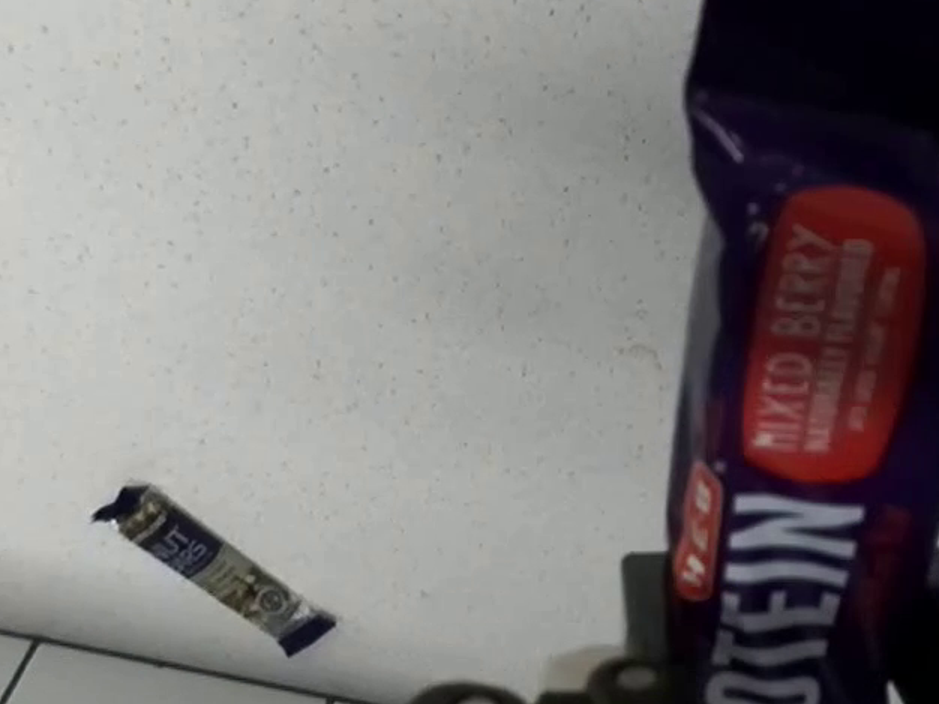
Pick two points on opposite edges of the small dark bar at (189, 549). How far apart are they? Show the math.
Physical size ≈ 16.1 cm
Endpoints: (116, 498), (317, 639)
Apparent size = √((317 − 116)² + (639 − 498)²) = 246 px
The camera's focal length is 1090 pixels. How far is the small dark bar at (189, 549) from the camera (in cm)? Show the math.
Distance from the camera = focal length × physical size / apparent size = 1090 × 16.1 / 246 = 71.3 cm
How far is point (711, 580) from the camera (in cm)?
14.0
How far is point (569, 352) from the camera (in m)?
0.61
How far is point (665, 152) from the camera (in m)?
0.54
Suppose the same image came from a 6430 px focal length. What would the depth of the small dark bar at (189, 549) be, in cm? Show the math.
Distance from the camera = focal length × physical size / apparent size = 6430 × 16.1 / 246 = 420.8 cm
